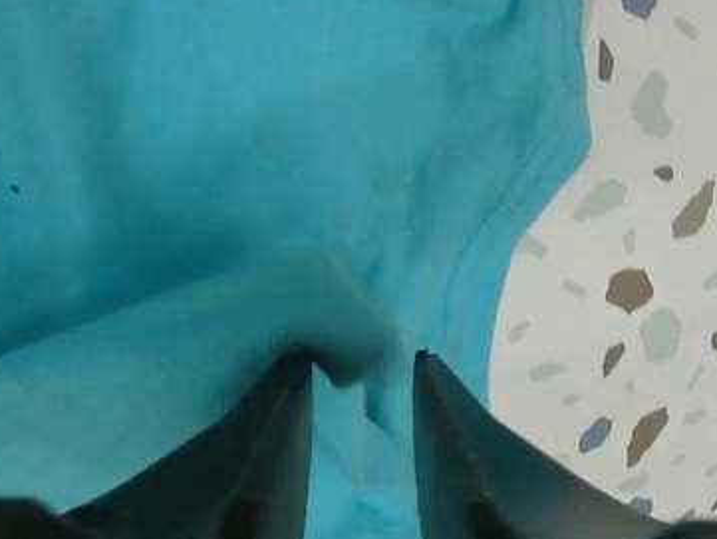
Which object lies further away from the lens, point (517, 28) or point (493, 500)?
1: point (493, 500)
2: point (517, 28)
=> 2: point (517, 28)
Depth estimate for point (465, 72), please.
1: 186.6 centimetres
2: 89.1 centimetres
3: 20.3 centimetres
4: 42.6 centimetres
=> 3: 20.3 centimetres
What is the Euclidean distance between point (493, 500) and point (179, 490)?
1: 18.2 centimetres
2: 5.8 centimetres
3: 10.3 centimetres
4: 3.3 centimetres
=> 4: 3.3 centimetres
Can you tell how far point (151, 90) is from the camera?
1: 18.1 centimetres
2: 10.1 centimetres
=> 1: 18.1 centimetres
